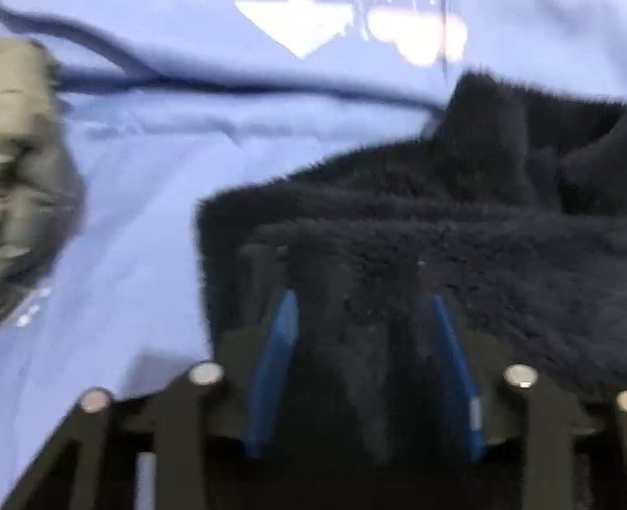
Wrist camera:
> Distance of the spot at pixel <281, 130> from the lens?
26 centimeters
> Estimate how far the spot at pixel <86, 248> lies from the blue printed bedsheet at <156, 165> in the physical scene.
7 centimeters
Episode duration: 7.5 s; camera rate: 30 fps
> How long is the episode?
The episode lasts 7.5 s.
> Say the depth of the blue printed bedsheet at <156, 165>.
24 centimeters
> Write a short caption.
A gripper with blue-lined fingers reaches over a fuzzy black cloth on a blue sheet.
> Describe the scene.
A fuzzy black piece of fabric lies on a wrinkled light blue sheet with some pale printed shapes near the top. A dark gripper with two blue-lined fingers is positioned over the black fabric. Part of a grey-green crumpled item shows at the left edge.
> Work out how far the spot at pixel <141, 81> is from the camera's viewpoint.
27 centimeters
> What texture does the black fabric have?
Soft and fuzzy, like fleece
